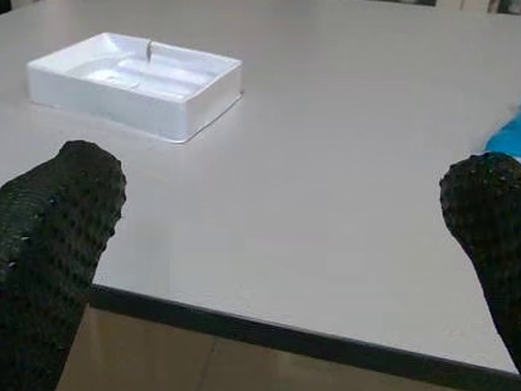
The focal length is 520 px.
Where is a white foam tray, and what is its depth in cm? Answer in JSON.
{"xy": [126, 70], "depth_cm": 46.6}
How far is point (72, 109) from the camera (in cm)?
40.3
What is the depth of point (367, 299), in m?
0.242
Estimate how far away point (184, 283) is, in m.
0.250
